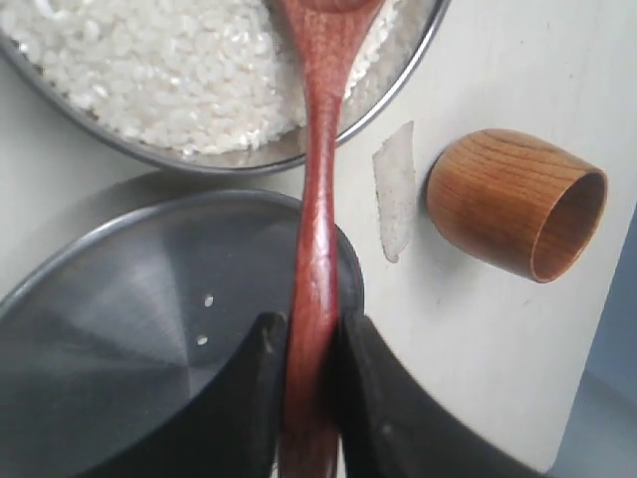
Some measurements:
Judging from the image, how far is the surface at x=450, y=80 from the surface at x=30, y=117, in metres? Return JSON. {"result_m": 0.205}
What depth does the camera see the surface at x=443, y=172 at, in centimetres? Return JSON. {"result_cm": 27.8}
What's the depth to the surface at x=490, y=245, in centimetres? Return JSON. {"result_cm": 25.8}
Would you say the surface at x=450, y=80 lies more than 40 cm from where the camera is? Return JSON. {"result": false}
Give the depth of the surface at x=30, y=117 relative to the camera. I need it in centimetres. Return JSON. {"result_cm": 16.0}
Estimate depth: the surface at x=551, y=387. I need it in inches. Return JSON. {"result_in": 24.0}
